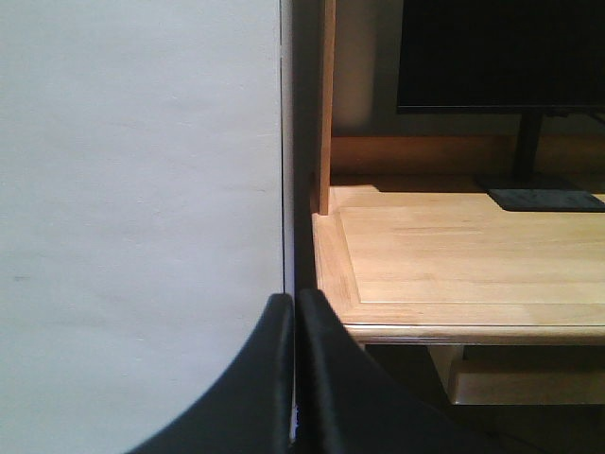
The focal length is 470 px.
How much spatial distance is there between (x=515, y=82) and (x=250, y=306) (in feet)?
1.926

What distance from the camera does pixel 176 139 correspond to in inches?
28.45

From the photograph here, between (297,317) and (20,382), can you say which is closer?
(297,317)

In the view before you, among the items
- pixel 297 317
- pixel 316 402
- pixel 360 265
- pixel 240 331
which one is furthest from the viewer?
pixel 240 331

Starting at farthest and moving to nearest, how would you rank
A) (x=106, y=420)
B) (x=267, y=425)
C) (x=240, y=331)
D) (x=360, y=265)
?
(x=106, y=420), (x=240, y=331), (x=360, y=265), (x=267, y=425)

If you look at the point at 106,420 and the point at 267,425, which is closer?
the point at 267,425

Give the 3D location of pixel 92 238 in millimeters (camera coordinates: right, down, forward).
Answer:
(-330, 52, 783)

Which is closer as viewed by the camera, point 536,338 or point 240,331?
point 536,338

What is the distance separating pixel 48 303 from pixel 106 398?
227mm

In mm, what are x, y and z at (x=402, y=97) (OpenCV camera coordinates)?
(182, -180, 774)

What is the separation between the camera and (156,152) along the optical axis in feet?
2.395

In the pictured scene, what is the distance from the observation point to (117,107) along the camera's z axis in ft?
2.299

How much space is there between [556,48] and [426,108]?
21.9 cm

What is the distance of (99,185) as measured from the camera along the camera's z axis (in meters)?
0.748

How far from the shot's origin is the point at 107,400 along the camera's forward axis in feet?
2.988

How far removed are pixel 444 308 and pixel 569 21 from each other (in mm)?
530

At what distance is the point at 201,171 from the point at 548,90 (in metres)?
0.585

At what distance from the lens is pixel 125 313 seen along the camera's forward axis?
839 mm

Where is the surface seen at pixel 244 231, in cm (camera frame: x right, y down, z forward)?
(-7.8, 4.0, 78.1)

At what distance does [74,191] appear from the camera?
0.750 meters

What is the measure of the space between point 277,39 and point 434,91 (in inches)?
11.08

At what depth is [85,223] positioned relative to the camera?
772 mm

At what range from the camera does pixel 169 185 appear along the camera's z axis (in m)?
0.751
